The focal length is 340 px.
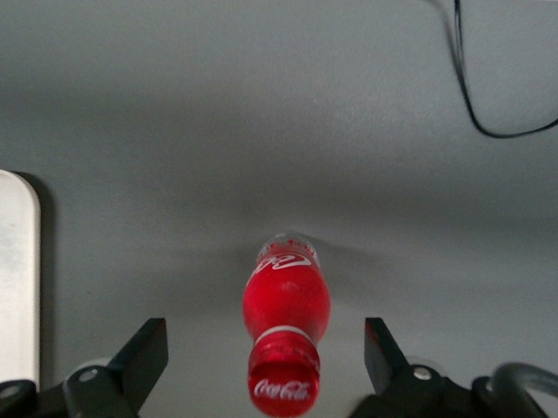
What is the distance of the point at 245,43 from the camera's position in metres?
0.28

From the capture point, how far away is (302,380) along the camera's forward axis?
115 millimetres

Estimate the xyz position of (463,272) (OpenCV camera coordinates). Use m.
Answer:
(0.162, 0.056, 0.300)

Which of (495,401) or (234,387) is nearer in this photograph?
(495,401)

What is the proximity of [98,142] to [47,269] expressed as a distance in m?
0.12

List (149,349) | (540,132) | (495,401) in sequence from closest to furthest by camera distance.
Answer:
1. (495,401)
2. (149,349)
3. (540,132)

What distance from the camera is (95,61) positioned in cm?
28.4

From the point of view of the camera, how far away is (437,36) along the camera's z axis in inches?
11.09

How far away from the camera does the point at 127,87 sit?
0.939ft

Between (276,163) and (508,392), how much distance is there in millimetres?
233

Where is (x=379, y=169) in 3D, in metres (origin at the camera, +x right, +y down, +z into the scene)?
(0.084, -0.035, 0.292)

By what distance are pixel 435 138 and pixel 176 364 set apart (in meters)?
0.31

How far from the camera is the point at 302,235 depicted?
0.974 ft

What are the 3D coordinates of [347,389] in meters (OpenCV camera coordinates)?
(0.060, 0.168, 0.310)

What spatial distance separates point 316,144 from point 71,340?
0.29m

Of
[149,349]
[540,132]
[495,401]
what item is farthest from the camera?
[540,132]

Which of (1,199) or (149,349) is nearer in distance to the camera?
(149,349)

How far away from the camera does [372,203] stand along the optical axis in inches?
11.60

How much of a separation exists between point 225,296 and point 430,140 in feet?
0.74

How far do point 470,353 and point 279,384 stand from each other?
0.27 meters

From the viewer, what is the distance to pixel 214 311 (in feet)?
1.00

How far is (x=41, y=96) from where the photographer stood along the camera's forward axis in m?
0.29

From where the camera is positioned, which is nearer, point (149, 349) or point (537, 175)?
point (149, 349)
